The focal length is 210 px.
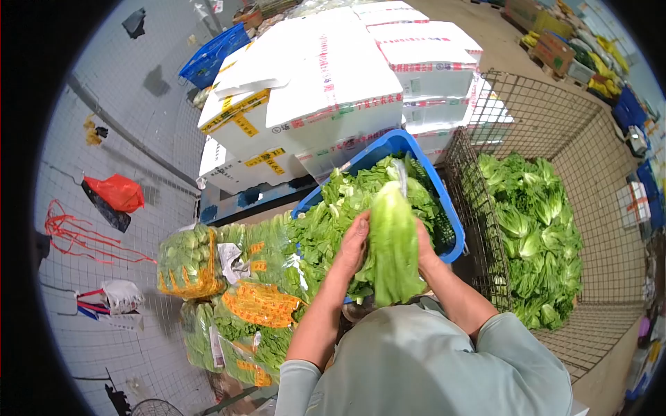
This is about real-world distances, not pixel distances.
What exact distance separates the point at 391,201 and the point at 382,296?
0.17m

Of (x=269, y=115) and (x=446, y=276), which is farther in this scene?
(x=269, y=115)

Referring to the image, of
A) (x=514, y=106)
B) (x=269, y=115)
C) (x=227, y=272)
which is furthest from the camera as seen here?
(x=227, y=272)

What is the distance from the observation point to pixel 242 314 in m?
0.81

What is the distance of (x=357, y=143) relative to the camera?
0.83 m

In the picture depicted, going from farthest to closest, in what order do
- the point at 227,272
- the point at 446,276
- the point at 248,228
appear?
the point at 248,228 > the point at 227,272 > the point at 446,276

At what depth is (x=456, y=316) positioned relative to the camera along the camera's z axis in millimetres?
381

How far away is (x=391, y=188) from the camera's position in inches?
14.91

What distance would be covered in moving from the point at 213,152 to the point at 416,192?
1.40m

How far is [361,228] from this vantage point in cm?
40.4

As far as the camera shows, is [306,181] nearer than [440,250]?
No

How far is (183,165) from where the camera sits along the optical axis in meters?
1.68

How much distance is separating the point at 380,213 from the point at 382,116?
0.47m

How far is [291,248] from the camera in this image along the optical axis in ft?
3.20

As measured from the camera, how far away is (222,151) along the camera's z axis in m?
1.16

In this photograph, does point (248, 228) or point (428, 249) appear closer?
point (428, 249)

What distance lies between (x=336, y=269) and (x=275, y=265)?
29.38 inches

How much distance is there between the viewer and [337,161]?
912 millimetres

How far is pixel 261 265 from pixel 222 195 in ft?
3.41

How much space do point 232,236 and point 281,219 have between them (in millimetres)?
389

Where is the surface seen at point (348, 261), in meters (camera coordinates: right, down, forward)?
(-0.027, 0.075, 0.412)

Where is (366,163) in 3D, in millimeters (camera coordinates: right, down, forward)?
(14, -225, 793)

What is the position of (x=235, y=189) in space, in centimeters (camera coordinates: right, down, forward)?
(-101.8, -26.9, 147.4)
